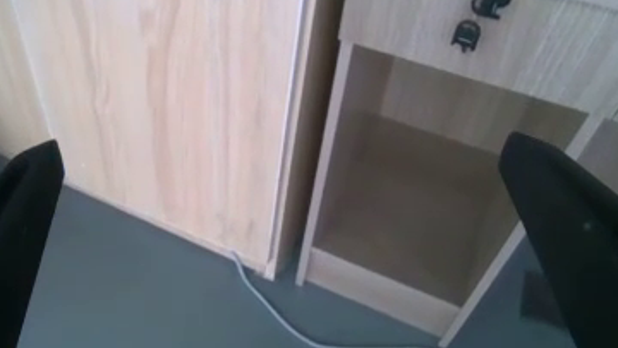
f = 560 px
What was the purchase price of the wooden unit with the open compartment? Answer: The photo cannot show that.
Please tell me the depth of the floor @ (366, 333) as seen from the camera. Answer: 0.979 metres
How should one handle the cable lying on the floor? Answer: It should be lifted gently and moved aside without pulling it taut, as one end may be connected.
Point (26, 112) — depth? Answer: 0.894 metres
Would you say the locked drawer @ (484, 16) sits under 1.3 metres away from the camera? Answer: yep
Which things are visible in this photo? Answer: A light wood-grain panel, a unit with a drawer and an open compartment, small black items at the drawer front, a pale cable, a grey floor and two black gripper fingers are visible.
